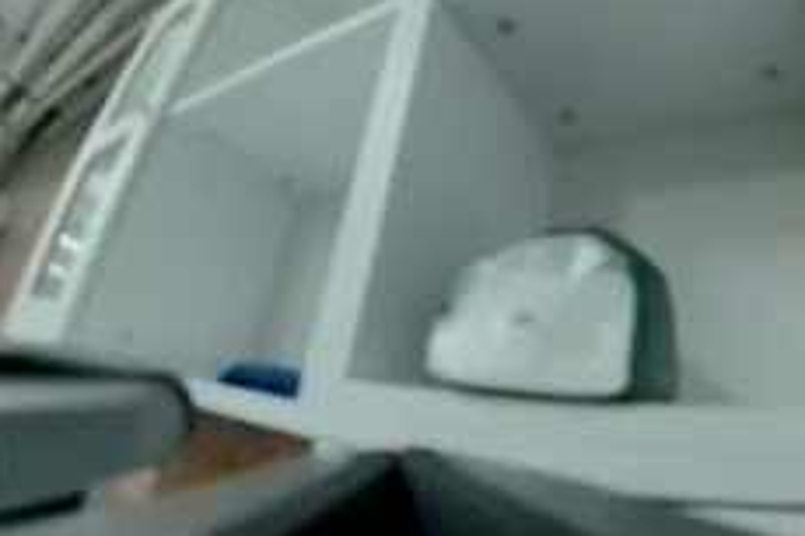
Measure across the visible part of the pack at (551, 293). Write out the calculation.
Physical size ~ 6.7 cm
Endpoints: (551, 232), (551, 397)
Size in pixels = 397 - 232 = 165 px
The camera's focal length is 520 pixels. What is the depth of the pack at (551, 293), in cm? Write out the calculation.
Distance = focal length * physical size / size in pixels = 520 * 6.7 / 165 = 21.1 cm
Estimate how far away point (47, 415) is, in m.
0.122
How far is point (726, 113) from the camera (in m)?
0.425
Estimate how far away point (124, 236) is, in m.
0.574
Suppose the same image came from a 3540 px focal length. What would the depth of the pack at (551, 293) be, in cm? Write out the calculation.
Distance = focal length * physical size / size in pixels = 3540 * 6.7 / 165 = 143.7 cm
